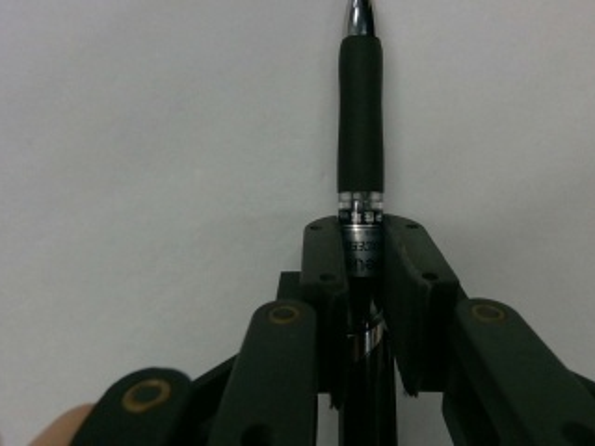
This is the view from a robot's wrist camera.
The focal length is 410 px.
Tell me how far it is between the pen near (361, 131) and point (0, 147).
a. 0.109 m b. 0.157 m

a

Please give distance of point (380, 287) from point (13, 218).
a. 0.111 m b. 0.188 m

a

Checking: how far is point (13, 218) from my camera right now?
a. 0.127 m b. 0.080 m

a

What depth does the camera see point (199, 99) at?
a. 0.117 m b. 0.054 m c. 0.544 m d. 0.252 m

a

